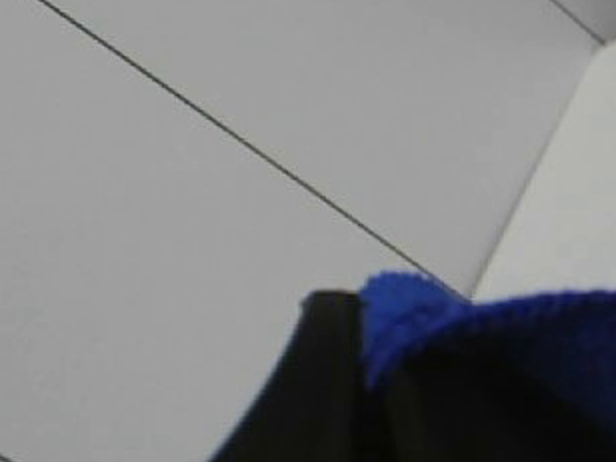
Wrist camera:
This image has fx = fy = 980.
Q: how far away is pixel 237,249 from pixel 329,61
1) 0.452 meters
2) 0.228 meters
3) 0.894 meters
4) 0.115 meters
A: 2) 0.228 meters
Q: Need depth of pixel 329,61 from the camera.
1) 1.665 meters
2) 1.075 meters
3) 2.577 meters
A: 2) 1.075 meters
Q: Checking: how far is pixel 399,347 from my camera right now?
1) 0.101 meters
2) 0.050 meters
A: 1) 0.101 meters
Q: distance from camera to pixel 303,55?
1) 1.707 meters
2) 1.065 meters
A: 2) 1.065 meters
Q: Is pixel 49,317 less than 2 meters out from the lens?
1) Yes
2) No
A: 1) Yes
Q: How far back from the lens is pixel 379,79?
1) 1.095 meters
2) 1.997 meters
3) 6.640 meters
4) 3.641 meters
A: 1) 1.095 meters
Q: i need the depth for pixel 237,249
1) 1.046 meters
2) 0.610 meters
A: 1) 1.046 meters
